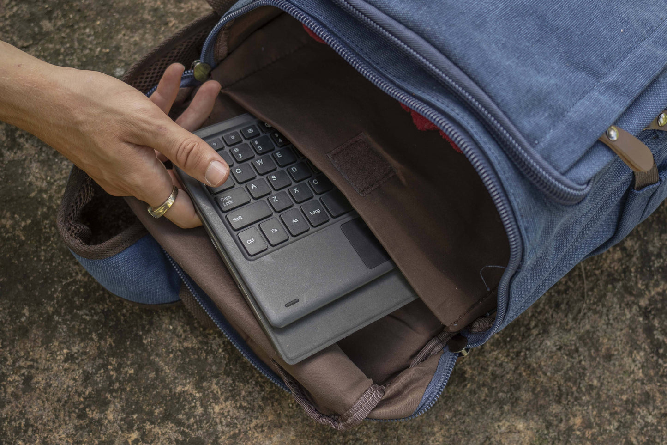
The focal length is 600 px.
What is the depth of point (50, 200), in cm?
53.1
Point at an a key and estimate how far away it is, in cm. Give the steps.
Pixel: (249, 215)
Edge pixels: (229, 222), (269, 208)
Size in pixels = sqrt((269 - 229)^2 + (222 - 208)^2) = 42 px
Actual size ≈ 3.0 cm
Distance from the camera = focal length * actual size / size in pixels = 600 * 3.0 / 42 = 42.9 cm
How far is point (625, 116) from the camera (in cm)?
37.6
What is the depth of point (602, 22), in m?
0.380
